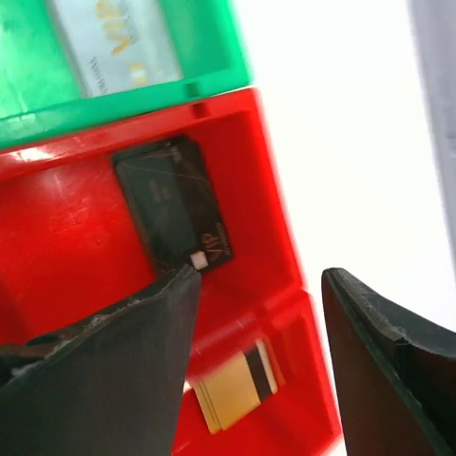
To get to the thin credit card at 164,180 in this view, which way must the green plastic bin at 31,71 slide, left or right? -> Right.
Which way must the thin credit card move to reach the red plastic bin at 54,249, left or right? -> Left.
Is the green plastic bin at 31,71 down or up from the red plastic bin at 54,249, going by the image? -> Up.
